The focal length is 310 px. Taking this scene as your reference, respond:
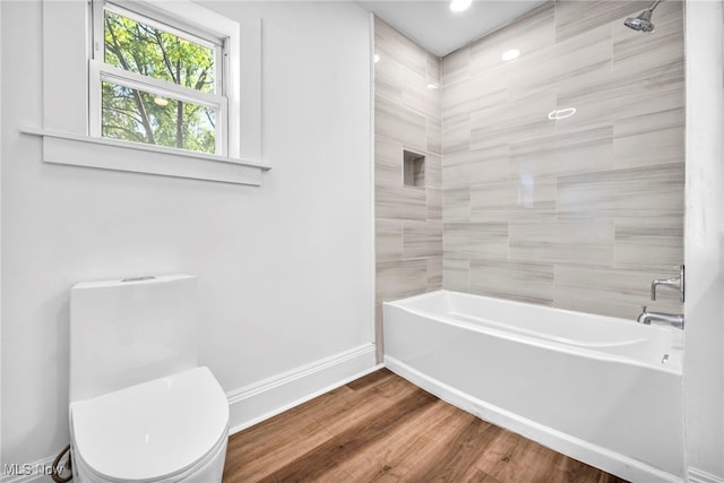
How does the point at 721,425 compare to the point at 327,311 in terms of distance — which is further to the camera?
the point at 327,311

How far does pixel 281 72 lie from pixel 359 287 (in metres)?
1.45

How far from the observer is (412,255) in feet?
8.39

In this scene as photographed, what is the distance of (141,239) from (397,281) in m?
1.70

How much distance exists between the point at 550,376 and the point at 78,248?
83.9 inches

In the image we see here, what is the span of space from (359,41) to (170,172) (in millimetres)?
1630

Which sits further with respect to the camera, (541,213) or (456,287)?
(456,287)

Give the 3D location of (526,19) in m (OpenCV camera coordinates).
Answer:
(1.21, -1.63, 2.27)

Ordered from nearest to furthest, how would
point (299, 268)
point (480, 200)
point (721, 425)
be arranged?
point (721, 425) < point (299, 268) < point (480, 200)

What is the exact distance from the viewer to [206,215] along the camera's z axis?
1519 millimetres

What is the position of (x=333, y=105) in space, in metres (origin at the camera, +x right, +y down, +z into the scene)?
(-0.19, -0.90, 2.04)

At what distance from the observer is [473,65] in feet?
8.48

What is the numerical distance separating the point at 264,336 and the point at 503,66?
8.54 ft

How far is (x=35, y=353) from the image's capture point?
1.15 meters

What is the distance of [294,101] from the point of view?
72.6 inches

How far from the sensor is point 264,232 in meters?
1.72

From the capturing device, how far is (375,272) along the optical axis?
2293 mm

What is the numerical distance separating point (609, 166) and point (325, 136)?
179 cm

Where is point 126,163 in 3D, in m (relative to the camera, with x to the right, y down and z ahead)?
(-0.99, -0.33, 1.29)

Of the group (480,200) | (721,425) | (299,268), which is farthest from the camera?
(480,200)

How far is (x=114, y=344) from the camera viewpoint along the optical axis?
118 centimetres

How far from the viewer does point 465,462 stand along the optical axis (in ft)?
4.54

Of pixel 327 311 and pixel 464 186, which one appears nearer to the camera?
pixel 327 311
